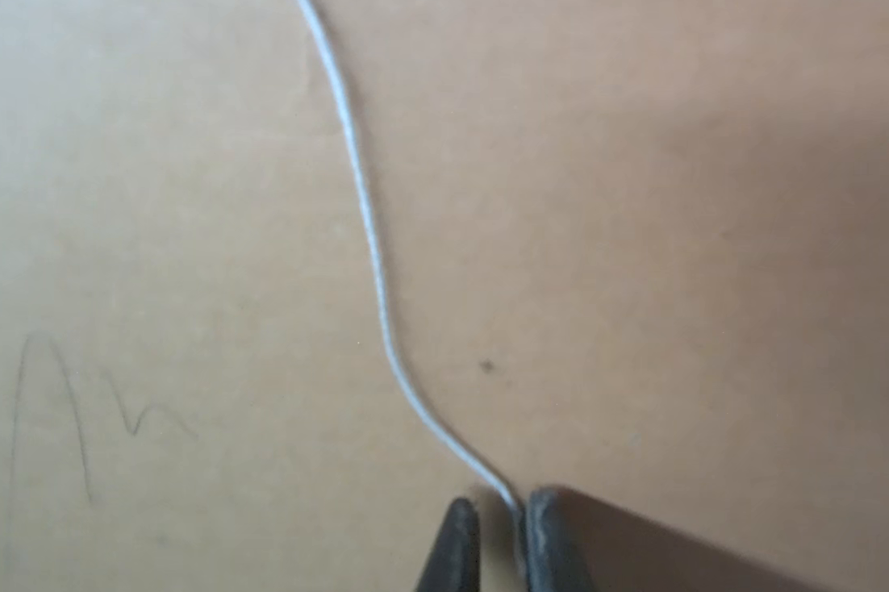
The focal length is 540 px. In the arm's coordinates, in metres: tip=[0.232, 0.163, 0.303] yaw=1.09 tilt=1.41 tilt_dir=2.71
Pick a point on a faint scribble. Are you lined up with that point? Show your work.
Faint scribble: at (80, 411)
Going straight down, the gripper lands at: (507, 530)
Error right in the picture ≈ -0.098 m
Error up in the picture ≈ 0.029 m
Picture right, in the arm's axes = (cos(yaw), sin(yaw)) = (cos(1.09), sin(1.09)) = (0.462, 0.887)
Picture up, in the arm's axes = (-sin(yaw), cos(yaw)) = (-0.887, 0.462)
Move = error right * picture right + error up * picture up = -0.098 * (0.462, 0.887) + 0.029 * (-0.887, 0.462) = (-0.071, -0.074) m
Goal = tip + move = (0.232, 0.163) + (-0.071, -0.074) = (0.161, 0.089) m
Distance to move = sqrt((-0.071)^2 + (-0.074)^2) = 0.103 m
Lined up (within 0.02 m)? 0.103 >= 0.02, so no
